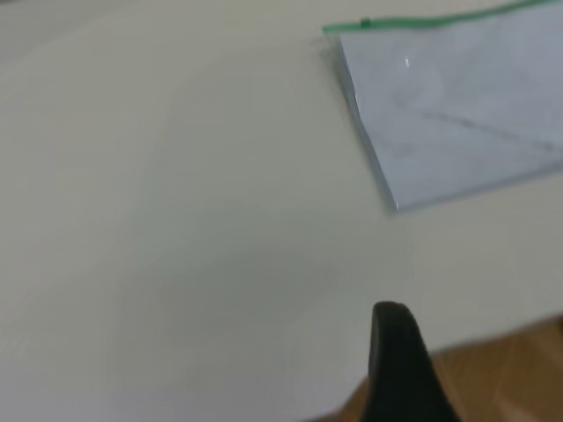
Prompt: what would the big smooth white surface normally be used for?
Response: It looks like a tabletop, normally used for putting things on and working at.

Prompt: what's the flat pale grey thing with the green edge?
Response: It looks like a plastic zip-top bag lying flat.

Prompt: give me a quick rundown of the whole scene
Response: A mostly empty white surface fills the view, with a flat pale grey item with a green strip along its top edge at the upper right, running out of frame. A dark gripper finger pokes in from the bottom, and a brown area shows past the surface's edge at the lower right.

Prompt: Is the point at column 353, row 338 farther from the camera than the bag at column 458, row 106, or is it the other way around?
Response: The bag at column 458, row 106

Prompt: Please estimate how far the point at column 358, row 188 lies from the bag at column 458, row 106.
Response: 15.2 centimetres

